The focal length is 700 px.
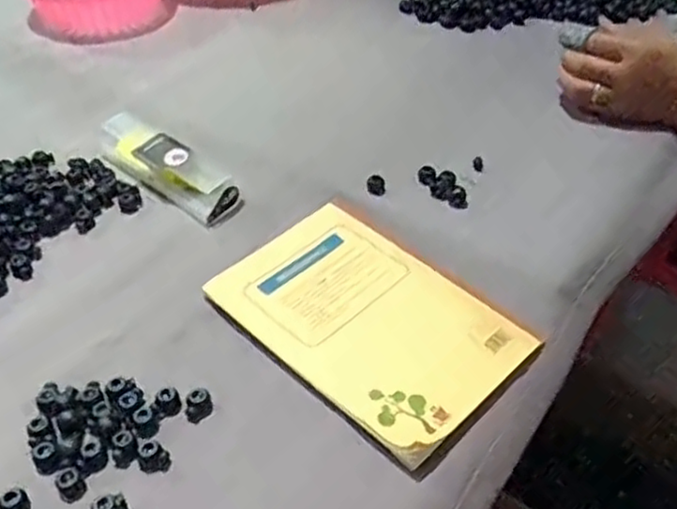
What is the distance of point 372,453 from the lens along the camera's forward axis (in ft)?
1.409

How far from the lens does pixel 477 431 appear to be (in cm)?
44.0

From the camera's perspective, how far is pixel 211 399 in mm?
454

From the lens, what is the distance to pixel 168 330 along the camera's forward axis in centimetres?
49.5

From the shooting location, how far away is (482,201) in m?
0.587

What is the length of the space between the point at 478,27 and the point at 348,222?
0.399m

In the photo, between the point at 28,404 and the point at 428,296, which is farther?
the point at 428,296

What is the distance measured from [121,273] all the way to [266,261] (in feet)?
0.365

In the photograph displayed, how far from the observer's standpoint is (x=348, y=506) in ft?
1.345

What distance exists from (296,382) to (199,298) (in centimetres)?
10.5

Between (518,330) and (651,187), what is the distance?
33.8cm

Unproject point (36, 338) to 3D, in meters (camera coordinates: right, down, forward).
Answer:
(-0.213, 0.059, 0.492)

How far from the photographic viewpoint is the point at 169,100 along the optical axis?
737 millimetres

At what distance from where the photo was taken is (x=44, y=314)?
50.9 cm

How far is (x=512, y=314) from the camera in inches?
20.03

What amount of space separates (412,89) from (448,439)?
19.53 inches

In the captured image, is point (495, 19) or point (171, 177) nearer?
point (171, 177)

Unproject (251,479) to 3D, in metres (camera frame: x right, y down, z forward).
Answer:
(-0.052, 0.135, 0.421)

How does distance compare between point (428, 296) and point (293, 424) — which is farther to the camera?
point (428, 296)

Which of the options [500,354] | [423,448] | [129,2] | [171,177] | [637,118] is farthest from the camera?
[129,2]

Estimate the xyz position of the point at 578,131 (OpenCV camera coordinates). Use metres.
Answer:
(0.252, -0.128, 0.733)

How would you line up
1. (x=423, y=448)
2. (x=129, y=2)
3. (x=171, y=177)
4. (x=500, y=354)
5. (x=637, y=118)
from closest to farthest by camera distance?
(x=423, y=448) → (x=500, y=354) → (x=171, y=177) → (x=637, y=118) → (x=129, y=2)

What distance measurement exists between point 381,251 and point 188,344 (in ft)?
0.532
